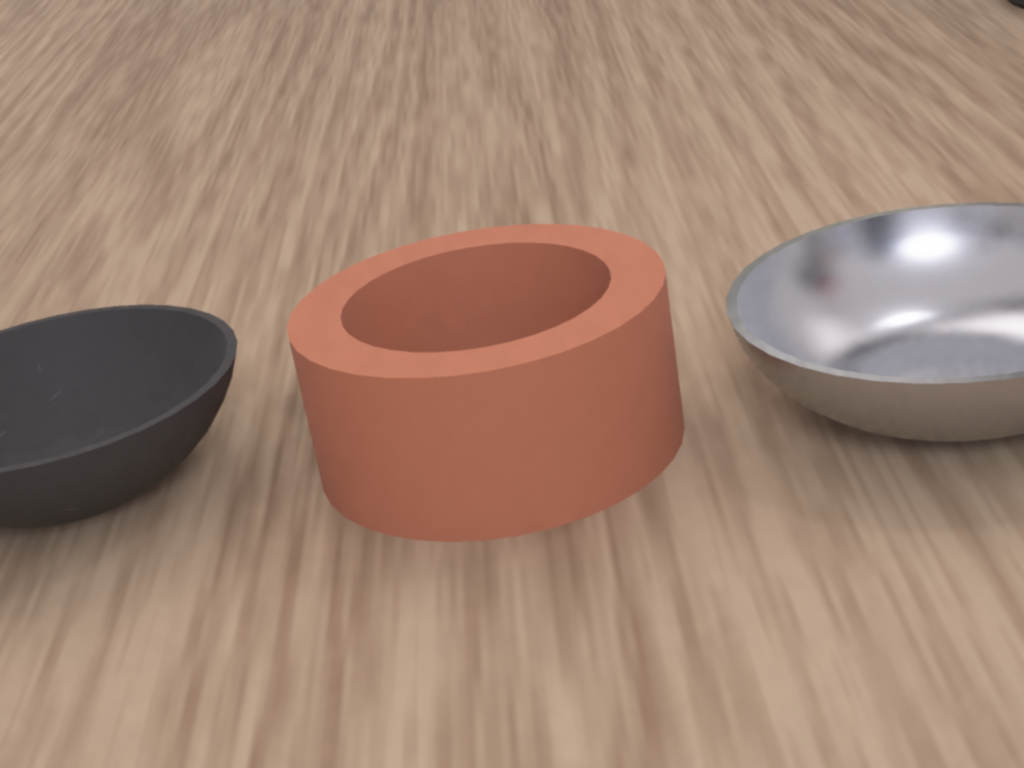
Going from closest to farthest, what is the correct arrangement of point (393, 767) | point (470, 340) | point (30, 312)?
1. point (393, 767)
2. point (470, 340)
3. point (30, 312)

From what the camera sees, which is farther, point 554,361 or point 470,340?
point 470,340

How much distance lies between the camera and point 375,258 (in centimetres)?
50.0

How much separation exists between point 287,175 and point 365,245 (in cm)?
11.9

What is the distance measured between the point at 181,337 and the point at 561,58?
405 millimetres

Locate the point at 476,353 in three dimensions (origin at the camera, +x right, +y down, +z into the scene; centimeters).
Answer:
(-0.9, -0.8, 42.5)

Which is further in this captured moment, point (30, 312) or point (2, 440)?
point (30, 312)

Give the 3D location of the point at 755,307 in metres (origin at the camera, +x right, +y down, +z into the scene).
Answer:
(0.070, -0.022, 0.481)

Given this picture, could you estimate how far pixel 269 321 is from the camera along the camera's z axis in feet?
1.966

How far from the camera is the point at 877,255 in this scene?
50.9cm

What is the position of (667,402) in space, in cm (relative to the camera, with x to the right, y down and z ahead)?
(4.2, 0.5, 45.2)

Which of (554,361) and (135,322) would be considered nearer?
(554,361)

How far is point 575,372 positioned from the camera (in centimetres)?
42.2

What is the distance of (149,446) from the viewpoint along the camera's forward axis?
1.489ft

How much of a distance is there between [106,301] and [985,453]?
35.4 centimetres

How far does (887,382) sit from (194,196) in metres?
0.426

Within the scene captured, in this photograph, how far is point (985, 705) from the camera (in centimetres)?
34.3

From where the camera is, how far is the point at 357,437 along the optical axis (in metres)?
0.435

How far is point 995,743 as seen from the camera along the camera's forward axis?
33.2cm

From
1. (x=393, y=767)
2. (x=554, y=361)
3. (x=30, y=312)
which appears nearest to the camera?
(x=393, y=767)

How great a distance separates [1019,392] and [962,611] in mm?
61

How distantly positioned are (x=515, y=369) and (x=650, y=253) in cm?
7.4

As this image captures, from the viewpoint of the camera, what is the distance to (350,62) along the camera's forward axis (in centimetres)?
94.0
